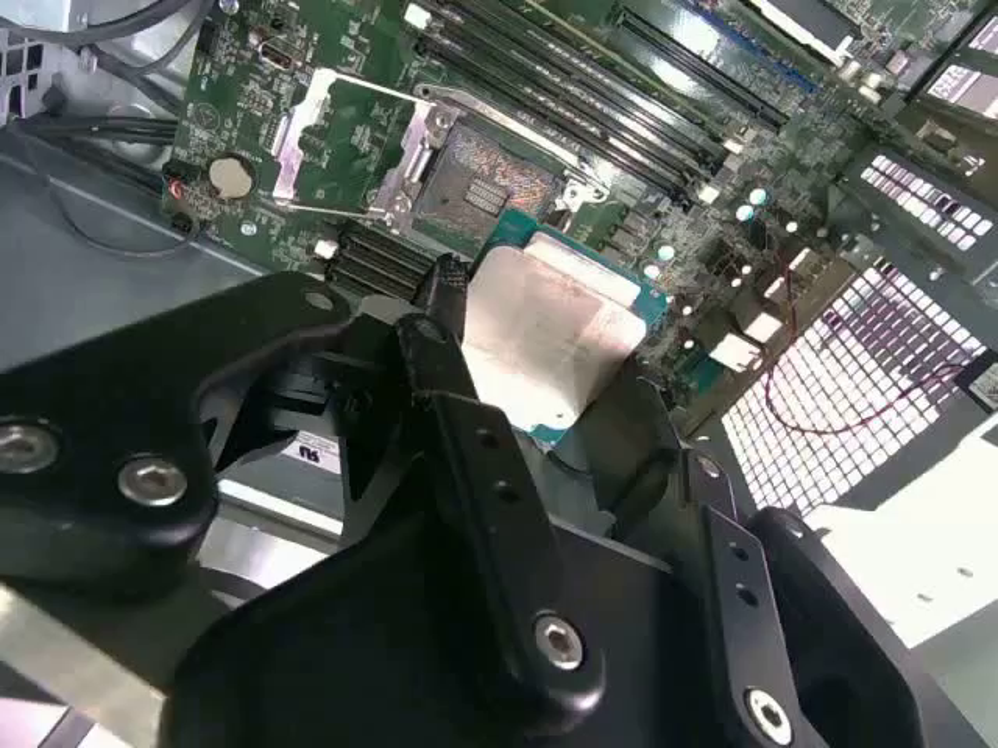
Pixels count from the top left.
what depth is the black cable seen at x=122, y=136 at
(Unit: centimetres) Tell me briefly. 30 cm from the camera.
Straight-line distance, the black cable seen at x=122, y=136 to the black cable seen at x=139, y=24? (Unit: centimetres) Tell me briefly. ~10 cm
